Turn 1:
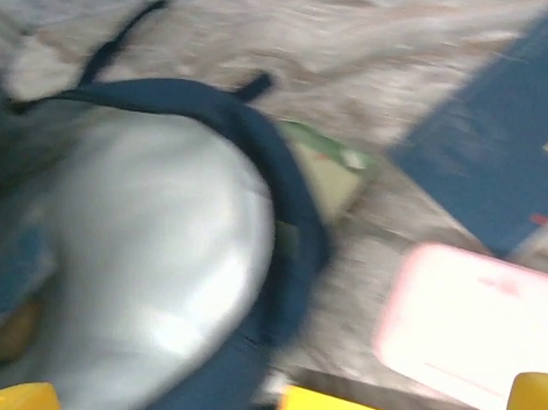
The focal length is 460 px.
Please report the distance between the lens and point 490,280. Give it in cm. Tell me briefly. Its depth is about 27.7cm.
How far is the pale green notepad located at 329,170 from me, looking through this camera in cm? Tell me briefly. About 38.8cm.
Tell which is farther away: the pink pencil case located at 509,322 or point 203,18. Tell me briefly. I'd go with point 203,18.
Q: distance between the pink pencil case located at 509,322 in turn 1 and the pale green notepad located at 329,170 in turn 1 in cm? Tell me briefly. The distance is about 18.4cm.
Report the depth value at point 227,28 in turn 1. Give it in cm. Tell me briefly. That's 51.5cm.
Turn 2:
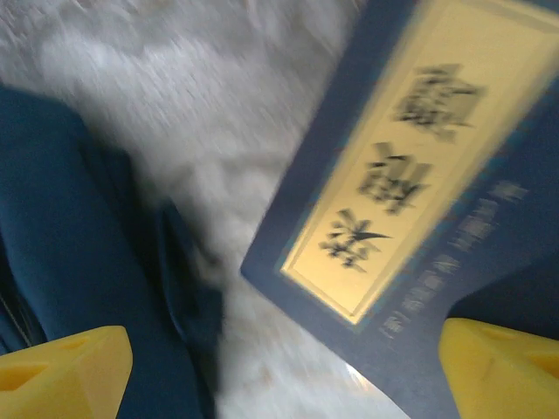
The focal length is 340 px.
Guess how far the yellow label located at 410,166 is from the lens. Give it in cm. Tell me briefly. Roughly 9.1cm from the viewpoint.
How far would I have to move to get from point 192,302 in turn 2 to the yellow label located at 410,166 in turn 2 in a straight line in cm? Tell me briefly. Roughly 11.4cm.
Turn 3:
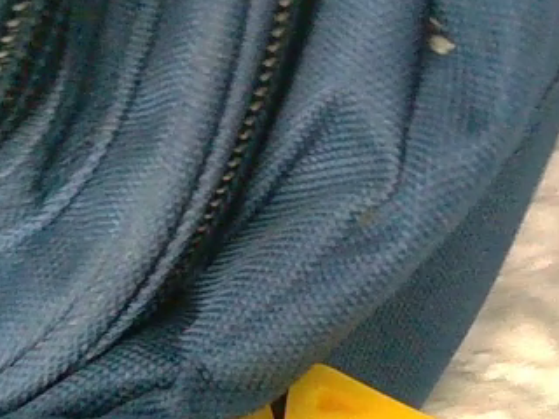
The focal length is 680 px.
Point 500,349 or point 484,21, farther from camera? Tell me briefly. Probably point 500,349.
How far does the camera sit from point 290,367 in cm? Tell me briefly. Roughly 7.2cm from the viewpoint.
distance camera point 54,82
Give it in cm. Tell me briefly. The depth is 7.3cm.
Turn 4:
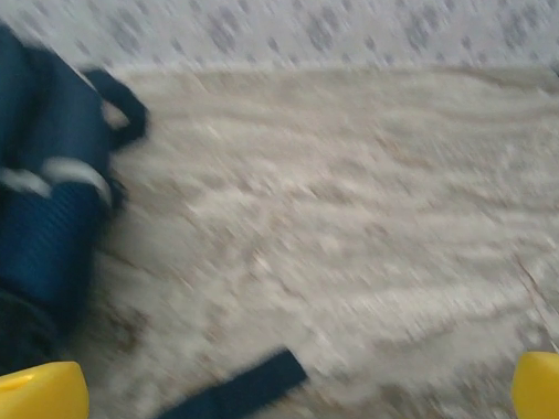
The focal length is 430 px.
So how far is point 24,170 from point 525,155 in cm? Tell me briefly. They're about 37.7cm apart.
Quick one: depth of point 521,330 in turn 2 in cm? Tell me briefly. The depth is 8.3cm.
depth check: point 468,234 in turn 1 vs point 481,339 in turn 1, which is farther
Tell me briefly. Point 468,234 in turn 1 is more distant.
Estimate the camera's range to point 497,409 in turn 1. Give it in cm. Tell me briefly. Roughly 24.8cm.
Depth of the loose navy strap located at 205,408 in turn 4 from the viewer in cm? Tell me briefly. It's 22.6cm away.
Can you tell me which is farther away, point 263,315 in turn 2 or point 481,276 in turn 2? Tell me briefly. Point 263,315 in turn 2 is further.
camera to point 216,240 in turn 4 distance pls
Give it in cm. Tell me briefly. The camera is 31.3cm from point 216,240 in turn 4.
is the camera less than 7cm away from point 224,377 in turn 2 Nope.
